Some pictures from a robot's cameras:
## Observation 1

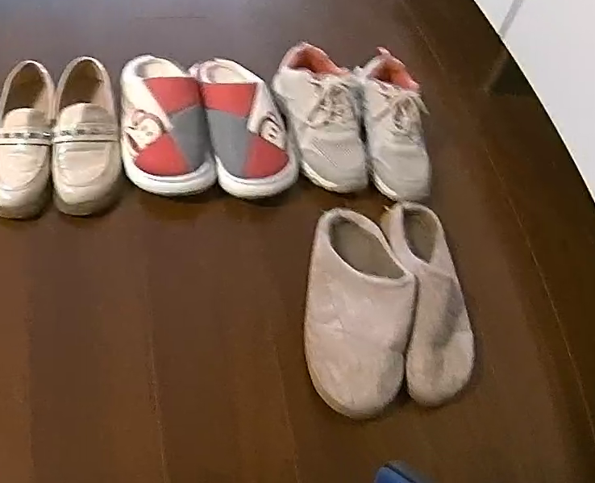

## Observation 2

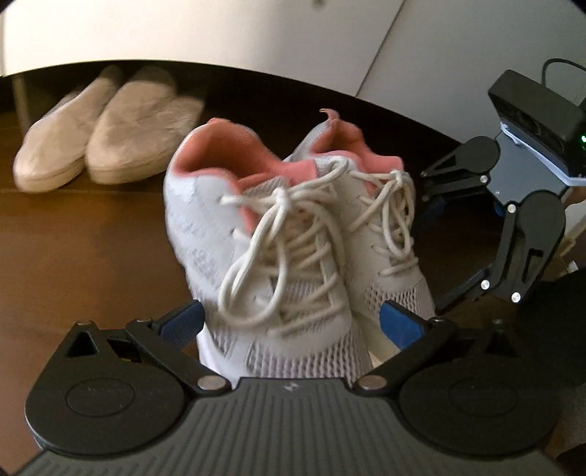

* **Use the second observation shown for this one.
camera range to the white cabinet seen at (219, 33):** 196 mm.
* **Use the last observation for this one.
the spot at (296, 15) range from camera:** 194 mm.
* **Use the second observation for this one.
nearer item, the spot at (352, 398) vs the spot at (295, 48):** The spot at (352, 398).
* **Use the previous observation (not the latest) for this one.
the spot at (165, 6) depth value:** 1036 mm.
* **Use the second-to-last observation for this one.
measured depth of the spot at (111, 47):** 945 mm.
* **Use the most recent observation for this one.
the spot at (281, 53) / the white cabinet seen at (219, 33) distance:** 64 mm.
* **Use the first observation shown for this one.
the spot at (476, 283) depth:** 830 mm.
